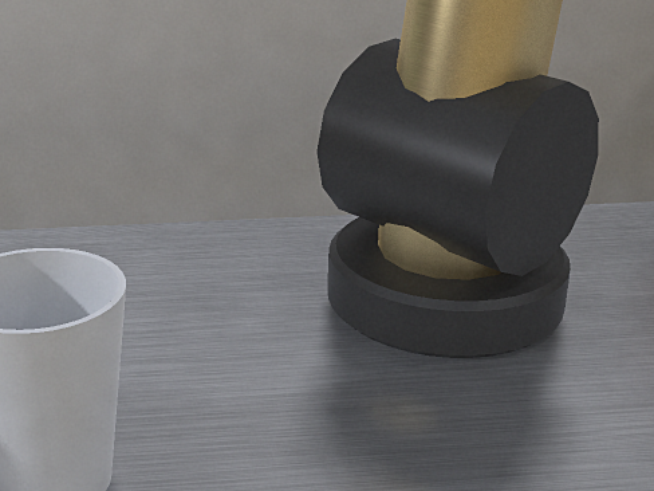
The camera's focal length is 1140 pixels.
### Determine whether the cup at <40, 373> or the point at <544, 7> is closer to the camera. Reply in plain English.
Going with the cup at <40, 373>.

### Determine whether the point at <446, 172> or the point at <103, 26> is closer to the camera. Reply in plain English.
Going with the point at <446, 172>.

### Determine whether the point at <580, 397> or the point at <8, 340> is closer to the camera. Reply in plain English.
Going with the point at <8, 340>.

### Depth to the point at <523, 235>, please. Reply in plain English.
It's 60.7 centimetres away.

